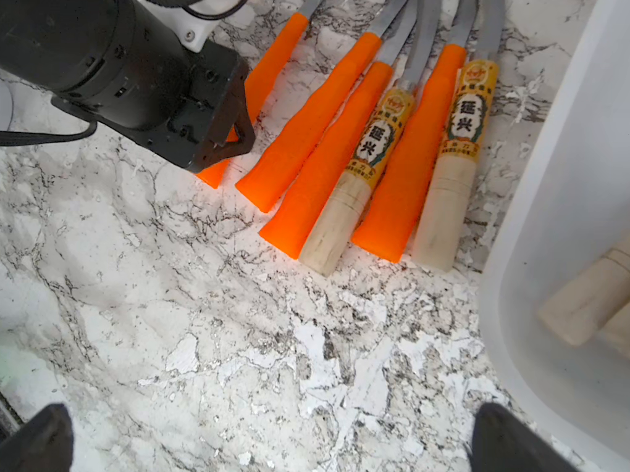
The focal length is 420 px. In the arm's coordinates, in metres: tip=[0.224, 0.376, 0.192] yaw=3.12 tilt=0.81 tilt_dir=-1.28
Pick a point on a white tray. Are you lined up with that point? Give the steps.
White tray: at (628, 81)
Spot straight below the gripper: (349, 366)
Offset right in the picture ≈ 0.175 m
Offset up in the picture ≈ 0.157 m
Picture right, in the arm's axes = (cos(yaw), sin(yaw)) = (cos(3.12), sin(3.12)) = (-1.000, 0.022)
Picture up, in the arm's axes = (-sin(yaw), cos(yaw)) = (-0.022, -1.000)
Move = offset right × picture right + offset up × picture up = 0.175 × (-1.000, 0.022) + 0.157 × (-0.022, -1.000) = (-0.178, -0.153) m
Target = tip + move = (0.224, 0.376) + (-0.178, -0.153) = (0.046, 0.223) m
Distance to move = √((-0.178)² + (-0.153)²) = 0.235 m
Lined up (within 0.02 m)? 0.235 ≥ 0.02, so no
